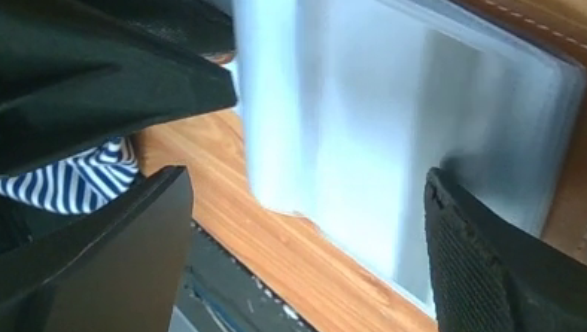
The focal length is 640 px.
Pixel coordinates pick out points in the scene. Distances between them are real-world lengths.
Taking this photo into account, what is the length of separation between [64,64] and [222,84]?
0.144 feet

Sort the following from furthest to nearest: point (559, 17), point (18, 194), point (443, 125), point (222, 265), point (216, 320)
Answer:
point (18, 194)
point (216, 320)
point (222, 265)
point (443, 125)
point (559, 17)

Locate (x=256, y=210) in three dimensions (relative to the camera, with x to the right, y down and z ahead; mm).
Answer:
(-16, 19, 291)

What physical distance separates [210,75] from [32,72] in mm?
49

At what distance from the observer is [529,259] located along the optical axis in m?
0.09

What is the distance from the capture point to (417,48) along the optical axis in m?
0.14

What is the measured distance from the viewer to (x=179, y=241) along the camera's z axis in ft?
0.46

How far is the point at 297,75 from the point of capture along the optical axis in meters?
0.17

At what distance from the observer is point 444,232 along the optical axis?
0.12 meters

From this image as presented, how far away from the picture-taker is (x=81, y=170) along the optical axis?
1.516ft

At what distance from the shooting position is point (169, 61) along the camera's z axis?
0.18m

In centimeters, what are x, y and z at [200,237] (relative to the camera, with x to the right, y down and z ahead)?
(-5.3, 4.0, 38.0)

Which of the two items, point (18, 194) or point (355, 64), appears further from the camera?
point (18, 194)

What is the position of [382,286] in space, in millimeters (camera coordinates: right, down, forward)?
(31, 41, 225)

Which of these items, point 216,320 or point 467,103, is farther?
point 216,320

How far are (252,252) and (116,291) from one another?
0.722 feet

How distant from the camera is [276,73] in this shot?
175 mm

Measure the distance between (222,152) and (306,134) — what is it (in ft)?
0.38

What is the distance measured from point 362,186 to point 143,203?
2.87 inches

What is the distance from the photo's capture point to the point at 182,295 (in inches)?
18.21

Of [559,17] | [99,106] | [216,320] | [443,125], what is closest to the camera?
[559,17]

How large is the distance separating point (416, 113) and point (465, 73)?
19 millimetres
